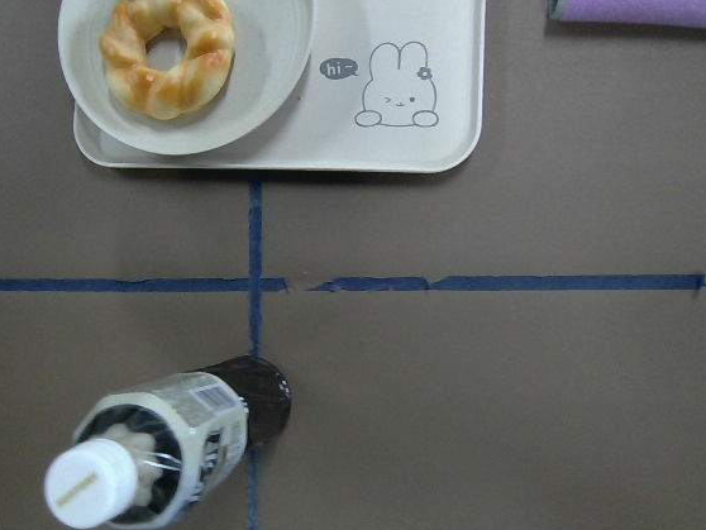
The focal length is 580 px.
distance from camera to point (587, 249)	404 millimetres.
camera depth of point (380, 400)	417 millimetres.
point (516, 448) camera range	403 millimetres.
point (328, 84) camera range	434 millimetres.
depth reading for point (249, 20)	440 millimetres.
